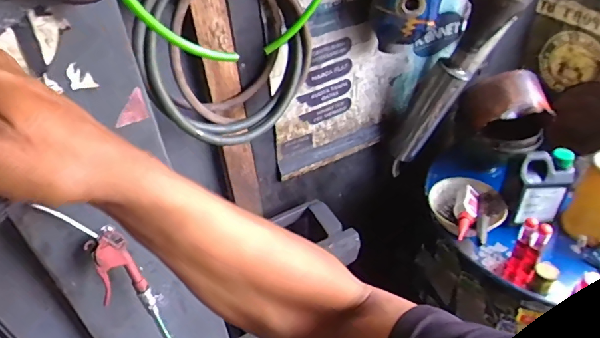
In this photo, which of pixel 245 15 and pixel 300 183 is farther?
pixel 300 183

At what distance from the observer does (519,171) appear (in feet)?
2.724

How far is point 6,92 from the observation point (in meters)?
0.222

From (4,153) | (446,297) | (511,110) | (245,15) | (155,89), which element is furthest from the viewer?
(446,297)

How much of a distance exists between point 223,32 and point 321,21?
0.600 feet

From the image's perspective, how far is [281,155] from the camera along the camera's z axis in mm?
894

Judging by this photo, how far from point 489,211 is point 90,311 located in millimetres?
756

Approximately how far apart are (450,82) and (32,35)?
710 millimetres

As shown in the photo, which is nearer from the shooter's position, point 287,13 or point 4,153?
point 4,153

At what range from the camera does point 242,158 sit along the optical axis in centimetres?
84.9

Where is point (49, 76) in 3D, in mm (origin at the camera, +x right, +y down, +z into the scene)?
(-291, -108, 489)

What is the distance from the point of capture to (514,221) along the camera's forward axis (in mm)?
887

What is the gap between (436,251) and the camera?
3.037 ft

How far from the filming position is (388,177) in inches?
41.83

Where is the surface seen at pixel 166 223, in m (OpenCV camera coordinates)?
(-0.086, 0.035, 0.272)

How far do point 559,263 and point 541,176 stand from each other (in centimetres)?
17.4

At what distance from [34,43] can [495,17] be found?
72.9 cm

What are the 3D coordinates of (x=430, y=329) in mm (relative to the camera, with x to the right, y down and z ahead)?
(98, 120, 316)

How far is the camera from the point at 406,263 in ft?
3.777

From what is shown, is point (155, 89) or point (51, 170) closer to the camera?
point (51, 170)

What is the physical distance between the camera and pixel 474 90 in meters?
0.874

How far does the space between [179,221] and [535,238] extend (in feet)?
2.313

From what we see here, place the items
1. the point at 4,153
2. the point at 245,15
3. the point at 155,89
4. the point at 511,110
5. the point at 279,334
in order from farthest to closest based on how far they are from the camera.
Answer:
the point at 511,110, the point at 245,15, the point at 155,89, the point at 279,334, the point at 4,153
